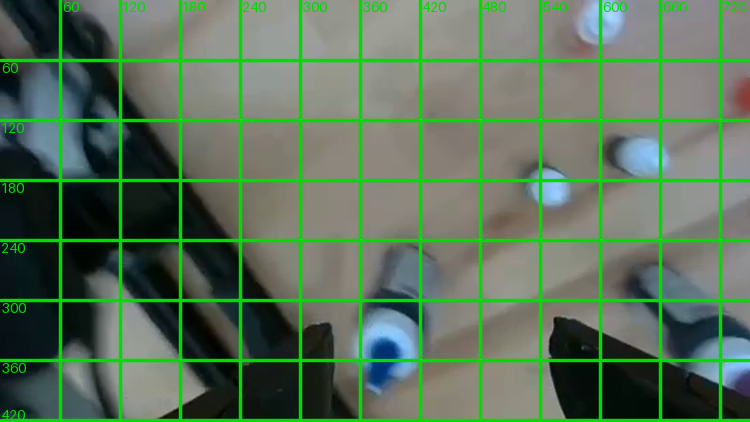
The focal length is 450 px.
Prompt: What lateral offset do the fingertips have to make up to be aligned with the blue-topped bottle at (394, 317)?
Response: 12 mm to the left

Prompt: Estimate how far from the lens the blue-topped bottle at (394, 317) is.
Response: 213 mm

